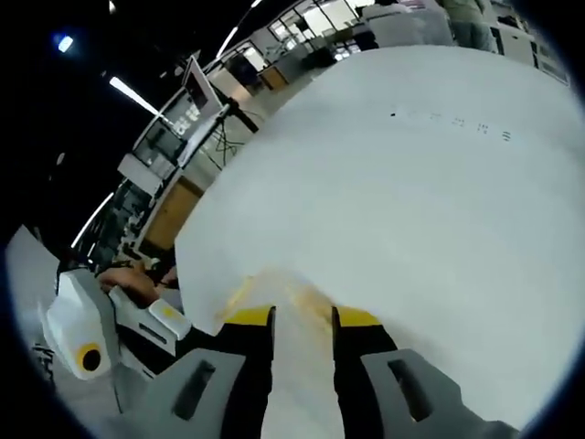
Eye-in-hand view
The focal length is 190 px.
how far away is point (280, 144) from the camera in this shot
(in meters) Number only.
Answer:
0.470
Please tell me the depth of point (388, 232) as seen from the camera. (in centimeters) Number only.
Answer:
20.0
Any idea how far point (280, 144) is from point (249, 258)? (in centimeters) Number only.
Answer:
30.8
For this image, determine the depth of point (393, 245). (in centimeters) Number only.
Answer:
19.0
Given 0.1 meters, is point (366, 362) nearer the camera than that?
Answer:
yes
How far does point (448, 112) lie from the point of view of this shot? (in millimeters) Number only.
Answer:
218
